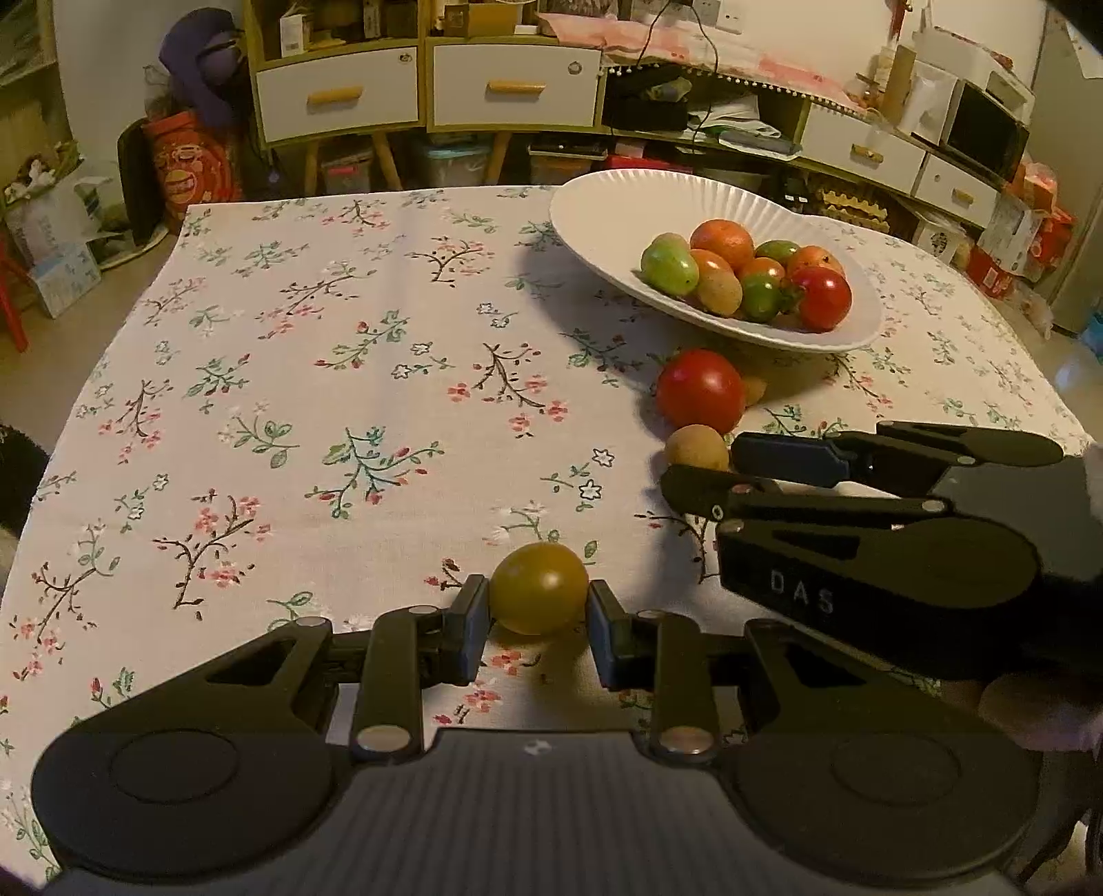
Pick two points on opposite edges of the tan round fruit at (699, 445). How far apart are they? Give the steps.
Actual size ≈ 2.4 cm
Edge pixels: (667, 442), (727, 449)
Size in the image = sqrt((727 - 667)^2 + (449 - 442)^2) = 60 px
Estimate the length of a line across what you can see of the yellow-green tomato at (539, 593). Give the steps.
Actual size ≈ 2.7 cm
Edge pixels: (539, 542), (539, 634)
Size in the image = 634 - 542 = 92 px
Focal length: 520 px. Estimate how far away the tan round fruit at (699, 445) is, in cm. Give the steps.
Distance from the camera = focal length * actual size / size in the image = 520 * 2.4 / 60 = 20.8 cm
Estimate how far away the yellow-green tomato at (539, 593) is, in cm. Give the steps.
Distance from the camera = focal length * actual size / size in the image = 520 * 2.7 / 92 = 15.3 cm
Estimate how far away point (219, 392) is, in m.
0.22
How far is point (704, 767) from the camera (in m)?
0.06
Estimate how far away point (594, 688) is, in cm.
15.5
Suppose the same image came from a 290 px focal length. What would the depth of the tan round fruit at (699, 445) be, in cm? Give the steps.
Distance from the camera = focal length * actual size / size in the image = 290 * 2.4 / 60 = 11.6 cm
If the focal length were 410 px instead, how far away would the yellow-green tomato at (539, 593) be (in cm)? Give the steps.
Distance from the camera = focal length * actual size / size in the image = 410 * 2.7 / 92 = 12.0 cm
